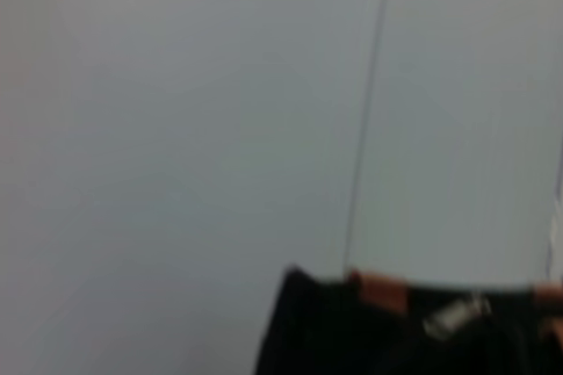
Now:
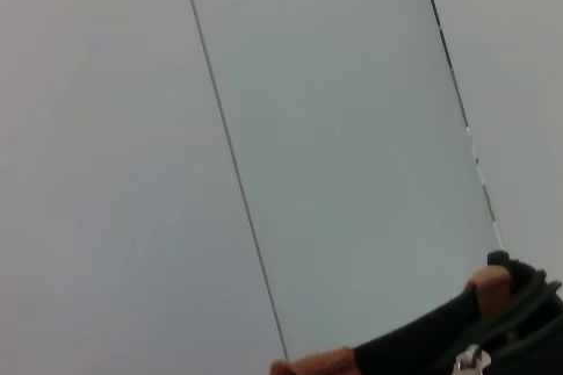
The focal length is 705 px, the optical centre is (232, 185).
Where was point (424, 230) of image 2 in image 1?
[485, 260]
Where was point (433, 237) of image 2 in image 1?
[490, 269]
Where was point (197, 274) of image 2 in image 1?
[297, 212]
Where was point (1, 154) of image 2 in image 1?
[196, 56]
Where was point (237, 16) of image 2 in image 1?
[406, 15]
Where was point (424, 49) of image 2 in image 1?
[548, 105]
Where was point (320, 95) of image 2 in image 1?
[446, 109]
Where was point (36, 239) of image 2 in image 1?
[196, 132]
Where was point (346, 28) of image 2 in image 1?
[490, 60]
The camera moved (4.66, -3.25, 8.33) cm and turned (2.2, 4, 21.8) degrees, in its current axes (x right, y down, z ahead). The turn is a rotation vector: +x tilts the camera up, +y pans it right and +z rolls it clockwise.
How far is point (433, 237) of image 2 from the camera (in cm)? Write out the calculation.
In image 1: (490, 269)
Lens distortion: small
With the camera's turn undone = (490, 269) rotated by (-2.2, -4, -21.8) degrees = (455, 203)
Disparity in y = 203 - 237 = -34 px
Pixels from centre = 203 - 185 = 18 px
Depth = (focal length × move down - pixels from centre × move ahead) / disparity = (705 × (-3.25) - 18 × 8.33) / (-34) = (-2291.25 - 149.94) / (-34) = -2441.19 / (-34) = 71.8 cm
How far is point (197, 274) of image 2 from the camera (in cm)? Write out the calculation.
In image 1: (297, 212)
Lens distortion: small
With the camera's turn undone = (297, 212) rotated by (-2.2, -4, -21.8) degrees = (259, 222)
Disparity in x = 259 - 197 = 62 px
Pixels from centre = 259 - 232 = 27 px
Depth = (focal length × move right - pixels from centre × move ahead) / disparity = (705 × 4.66 - 27 × 8.33) / 62 = (3285.3 - 224.91) / 62 = 3060.39 / 62 = 49.4 cm
